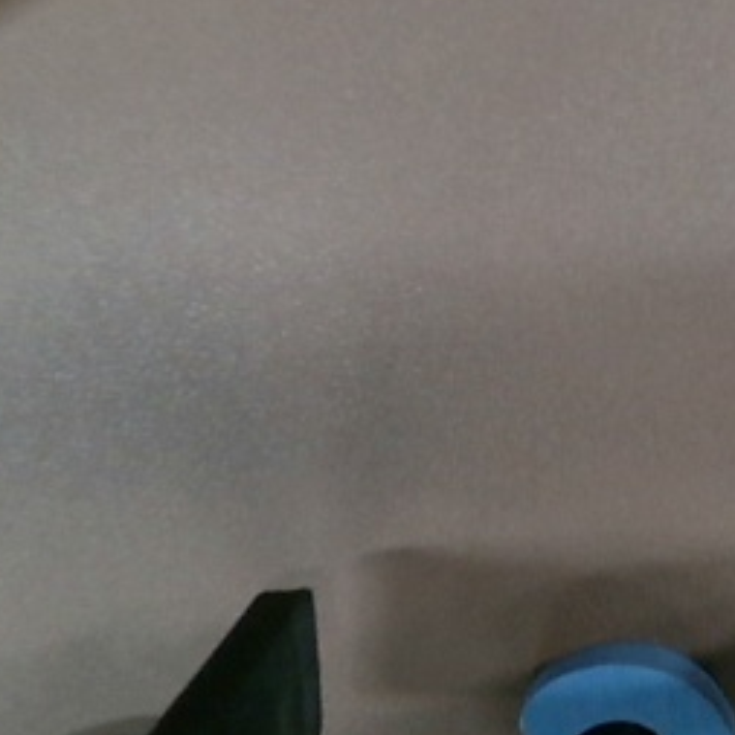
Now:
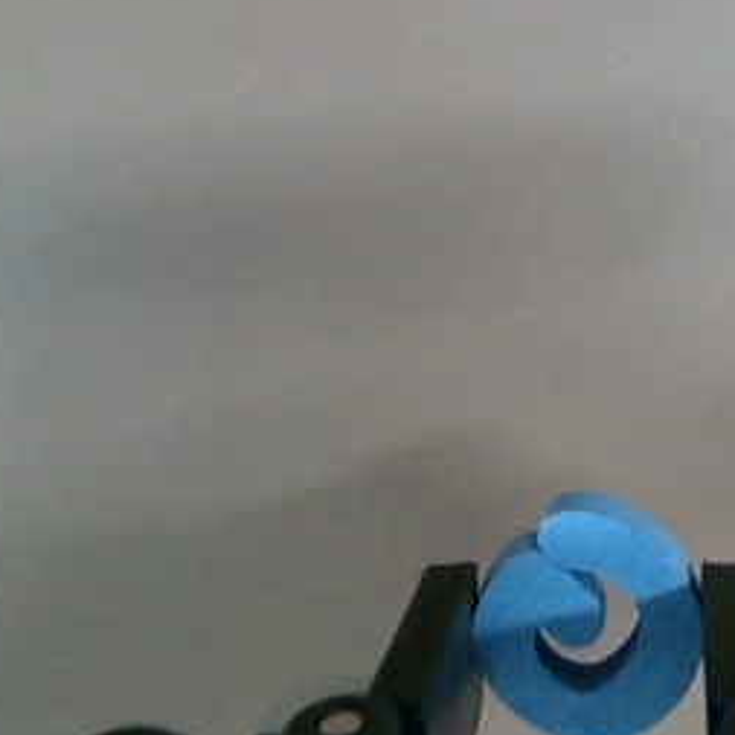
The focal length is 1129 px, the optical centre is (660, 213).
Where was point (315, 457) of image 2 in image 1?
out of view
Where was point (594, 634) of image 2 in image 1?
moved
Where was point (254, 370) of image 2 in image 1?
out of view
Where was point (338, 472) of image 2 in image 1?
out of view
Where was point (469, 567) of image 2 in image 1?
on the gripper
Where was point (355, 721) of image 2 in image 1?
on the gripper
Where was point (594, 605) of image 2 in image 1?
moved
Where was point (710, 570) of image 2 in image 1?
on the gripper
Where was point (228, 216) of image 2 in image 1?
out of view
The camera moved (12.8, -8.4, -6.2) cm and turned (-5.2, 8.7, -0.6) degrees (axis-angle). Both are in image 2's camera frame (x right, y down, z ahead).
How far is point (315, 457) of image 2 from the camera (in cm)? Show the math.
Match in image 1: out of view, so can't triangulate
Estimated depth ≈ 22.3 cm
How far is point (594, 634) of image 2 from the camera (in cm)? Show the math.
Match in image 1: it moved, so can't triangulate
Estimated depth ≈ 15.0 cm
